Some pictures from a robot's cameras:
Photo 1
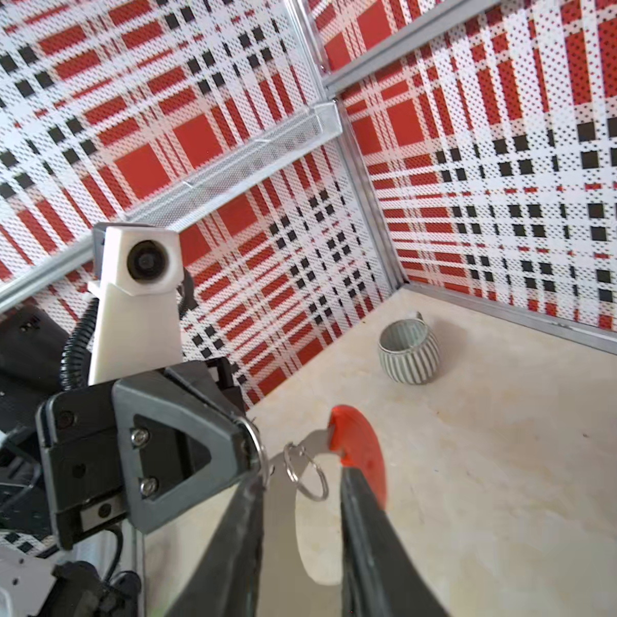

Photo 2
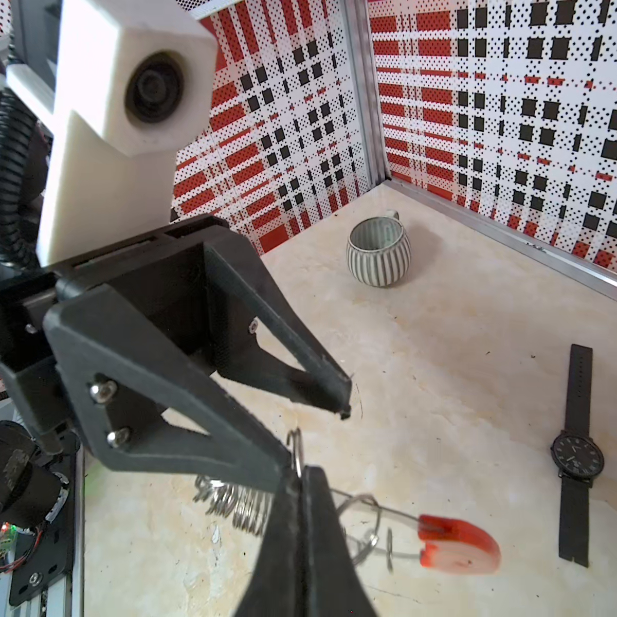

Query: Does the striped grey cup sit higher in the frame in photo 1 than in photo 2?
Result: no
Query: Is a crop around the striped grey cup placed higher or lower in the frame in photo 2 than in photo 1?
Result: higher
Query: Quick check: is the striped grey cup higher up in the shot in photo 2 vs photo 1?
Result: yes
